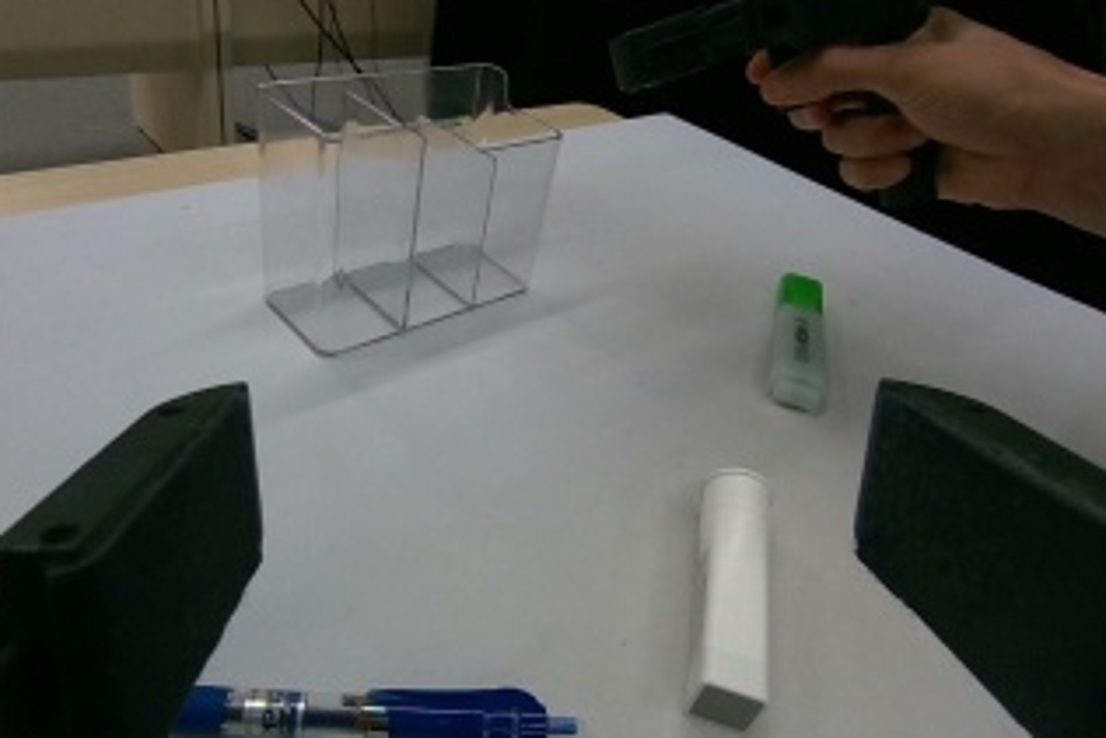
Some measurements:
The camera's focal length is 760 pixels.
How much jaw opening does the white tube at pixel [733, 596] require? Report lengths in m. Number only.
0.021

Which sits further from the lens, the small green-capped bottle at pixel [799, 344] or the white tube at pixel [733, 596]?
small green-capped bottle

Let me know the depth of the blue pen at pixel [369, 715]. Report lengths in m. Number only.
0.201

